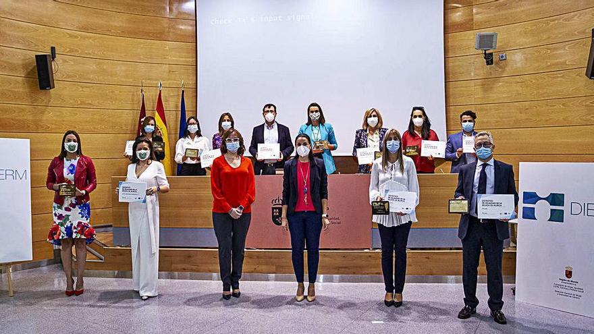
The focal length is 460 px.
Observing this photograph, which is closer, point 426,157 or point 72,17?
point 426,157

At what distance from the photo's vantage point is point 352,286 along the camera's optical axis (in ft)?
15.3

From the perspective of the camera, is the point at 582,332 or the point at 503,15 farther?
the point at 503,15

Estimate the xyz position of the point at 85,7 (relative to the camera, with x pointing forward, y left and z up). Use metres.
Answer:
(6.23, 2.87, 2.16)

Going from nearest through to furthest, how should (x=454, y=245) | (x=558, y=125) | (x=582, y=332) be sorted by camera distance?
(x=582, y=332), (x=454, y=245), (x=558, y=125)

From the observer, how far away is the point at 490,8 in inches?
246

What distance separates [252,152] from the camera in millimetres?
5316

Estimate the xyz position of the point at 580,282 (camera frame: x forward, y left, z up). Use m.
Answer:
(3.68, -2.27, -0.92)

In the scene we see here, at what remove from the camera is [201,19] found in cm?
679

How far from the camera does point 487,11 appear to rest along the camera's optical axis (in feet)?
20.6

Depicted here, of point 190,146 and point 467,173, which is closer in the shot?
point 467,173

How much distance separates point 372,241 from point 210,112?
315 centimetres

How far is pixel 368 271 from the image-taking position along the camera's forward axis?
15.9ft

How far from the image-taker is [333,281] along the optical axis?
484 cm

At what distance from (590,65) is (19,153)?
6104mm

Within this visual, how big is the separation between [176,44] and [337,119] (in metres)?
2.66

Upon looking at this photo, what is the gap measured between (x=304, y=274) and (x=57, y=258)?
3.23 metres

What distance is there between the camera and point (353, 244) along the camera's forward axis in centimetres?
491

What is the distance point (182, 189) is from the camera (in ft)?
16.8

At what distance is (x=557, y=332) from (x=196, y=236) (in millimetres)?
3518

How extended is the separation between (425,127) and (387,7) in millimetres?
2131

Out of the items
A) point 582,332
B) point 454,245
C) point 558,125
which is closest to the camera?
point 582,332

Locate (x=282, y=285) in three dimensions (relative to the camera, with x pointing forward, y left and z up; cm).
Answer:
(474, 15, -122)
